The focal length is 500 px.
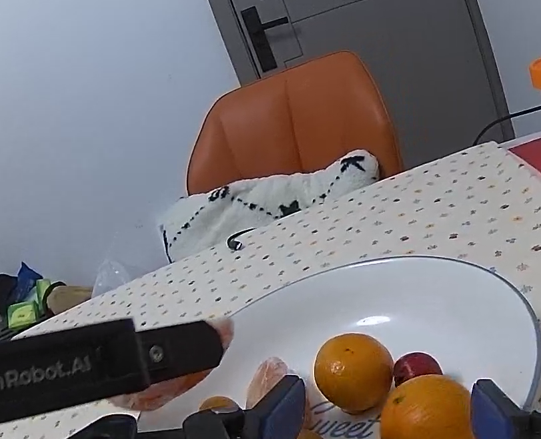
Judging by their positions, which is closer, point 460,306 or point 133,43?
point 460,306

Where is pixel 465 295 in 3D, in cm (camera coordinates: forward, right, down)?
(23.8, 9.9, 3.8)

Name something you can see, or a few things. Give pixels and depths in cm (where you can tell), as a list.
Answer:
- small red fruit (417,365)
- white plate (437,288): 25.6 cm
- larger (427,425): 16.1 cm

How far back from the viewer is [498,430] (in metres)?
0.09

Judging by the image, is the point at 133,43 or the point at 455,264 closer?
the point at 455,264

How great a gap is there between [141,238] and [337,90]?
1.21 m

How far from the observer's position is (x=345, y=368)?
0.22m

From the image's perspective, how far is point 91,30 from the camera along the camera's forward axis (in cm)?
167.4

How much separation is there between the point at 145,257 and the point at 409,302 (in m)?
1.76

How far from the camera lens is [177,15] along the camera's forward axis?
1.65 metres

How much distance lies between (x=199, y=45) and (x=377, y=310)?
1589 mm

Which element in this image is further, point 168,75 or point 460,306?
point 168,75

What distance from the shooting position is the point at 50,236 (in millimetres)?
1925

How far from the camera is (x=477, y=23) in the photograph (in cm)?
157.8

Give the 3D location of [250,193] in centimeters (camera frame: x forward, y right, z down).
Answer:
(94.7, -3.9, -4.9)

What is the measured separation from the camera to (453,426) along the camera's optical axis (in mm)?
158

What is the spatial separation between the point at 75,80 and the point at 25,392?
1.86 metres

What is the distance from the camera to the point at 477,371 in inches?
8.07
